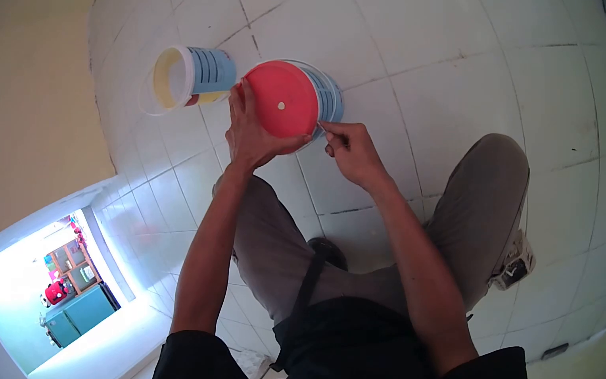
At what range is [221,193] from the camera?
1.286ft

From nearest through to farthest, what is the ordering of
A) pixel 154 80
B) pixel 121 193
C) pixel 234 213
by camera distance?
pixel 234 213
pixel 154 80
pixel 121 193

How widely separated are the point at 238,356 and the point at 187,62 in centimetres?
160.3

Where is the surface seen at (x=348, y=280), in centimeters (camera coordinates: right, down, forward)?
(8.5, 16.5, 42.1)

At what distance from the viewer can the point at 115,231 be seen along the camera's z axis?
1804mm

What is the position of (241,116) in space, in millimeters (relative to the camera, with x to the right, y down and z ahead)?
(-113, -135, 427)

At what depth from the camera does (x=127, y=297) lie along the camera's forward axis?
7.663 ft

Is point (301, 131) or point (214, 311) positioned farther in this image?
point (301, 131)

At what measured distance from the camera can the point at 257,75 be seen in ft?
1.411

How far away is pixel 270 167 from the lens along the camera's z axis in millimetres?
721

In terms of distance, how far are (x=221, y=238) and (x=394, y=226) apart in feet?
0.857

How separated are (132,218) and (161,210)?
22.62 inches

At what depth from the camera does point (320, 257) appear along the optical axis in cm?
44.4

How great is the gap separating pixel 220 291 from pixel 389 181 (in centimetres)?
30.9

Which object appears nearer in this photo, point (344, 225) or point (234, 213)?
point (234, 213)

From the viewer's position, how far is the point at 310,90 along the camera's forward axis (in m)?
0.399

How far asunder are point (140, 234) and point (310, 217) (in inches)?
56.85

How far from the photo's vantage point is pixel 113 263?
89.02 inches

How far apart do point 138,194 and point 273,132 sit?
1.238 meters

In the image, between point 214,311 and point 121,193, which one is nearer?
point 214,311

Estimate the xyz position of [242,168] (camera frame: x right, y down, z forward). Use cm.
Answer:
(-10.2, -3.6, 40.4)

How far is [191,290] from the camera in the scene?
305 mm

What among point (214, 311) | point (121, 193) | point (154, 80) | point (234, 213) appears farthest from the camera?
point (121, 193)
